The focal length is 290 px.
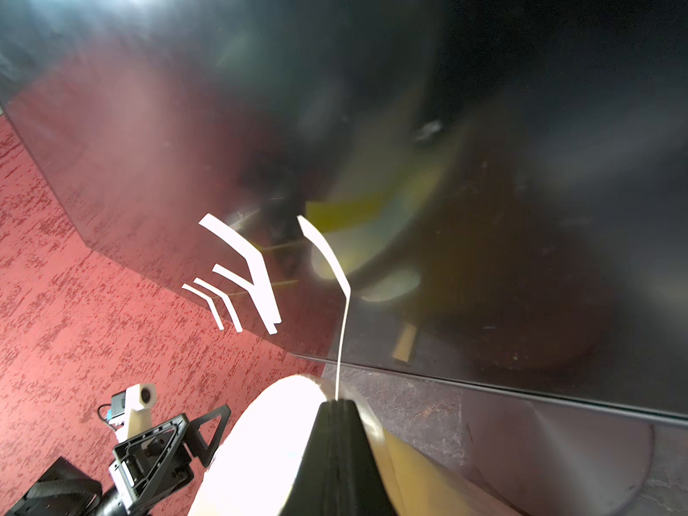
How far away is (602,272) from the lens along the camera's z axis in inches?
3.52

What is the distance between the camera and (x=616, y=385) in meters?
0.150

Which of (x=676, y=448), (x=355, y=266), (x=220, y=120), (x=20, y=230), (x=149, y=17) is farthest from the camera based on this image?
(x=20, y=230)

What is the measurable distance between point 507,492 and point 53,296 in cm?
87.5

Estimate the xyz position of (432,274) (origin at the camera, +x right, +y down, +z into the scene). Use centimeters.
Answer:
(3.7, 0.6, 12.4)

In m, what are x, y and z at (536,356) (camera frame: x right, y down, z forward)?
(0.101, 0.048, 0.156)

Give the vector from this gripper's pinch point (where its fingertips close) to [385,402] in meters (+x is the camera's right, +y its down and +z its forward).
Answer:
(0.082, 0.214, 0.478)

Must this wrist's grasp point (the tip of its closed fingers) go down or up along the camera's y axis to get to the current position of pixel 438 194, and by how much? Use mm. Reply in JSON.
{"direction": "up", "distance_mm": 67}

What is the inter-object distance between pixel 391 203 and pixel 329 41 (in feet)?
0.158

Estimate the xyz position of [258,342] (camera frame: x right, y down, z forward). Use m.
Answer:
(-0.243, 0.223, 0.815)

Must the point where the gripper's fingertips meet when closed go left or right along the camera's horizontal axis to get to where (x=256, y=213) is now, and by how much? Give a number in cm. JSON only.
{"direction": "left", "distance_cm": 3.9}

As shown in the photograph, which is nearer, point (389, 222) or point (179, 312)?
point (389, 222)

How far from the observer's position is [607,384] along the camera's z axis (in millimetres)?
153

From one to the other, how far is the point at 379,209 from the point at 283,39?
0.179ft

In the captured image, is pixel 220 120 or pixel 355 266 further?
pixel 355 266

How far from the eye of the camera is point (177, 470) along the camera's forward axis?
1.257ft

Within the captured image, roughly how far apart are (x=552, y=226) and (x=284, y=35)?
0.272 ft

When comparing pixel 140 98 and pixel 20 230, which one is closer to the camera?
pixel 140 98

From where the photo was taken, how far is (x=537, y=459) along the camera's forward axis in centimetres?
33.6

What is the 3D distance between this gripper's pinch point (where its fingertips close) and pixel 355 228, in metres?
0.064

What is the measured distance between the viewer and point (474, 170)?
0.076 m

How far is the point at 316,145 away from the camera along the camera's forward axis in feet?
0.287

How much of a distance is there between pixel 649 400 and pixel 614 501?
212 millimetres

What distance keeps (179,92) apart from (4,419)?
32.31 inches

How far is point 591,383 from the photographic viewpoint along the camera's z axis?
0.160 meters

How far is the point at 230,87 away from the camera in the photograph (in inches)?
3.17

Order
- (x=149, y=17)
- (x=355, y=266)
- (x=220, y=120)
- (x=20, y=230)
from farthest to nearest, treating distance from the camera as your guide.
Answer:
(x=20, y=230), (x=355, y=266), (x=220, y=120), (x=149, y=17)
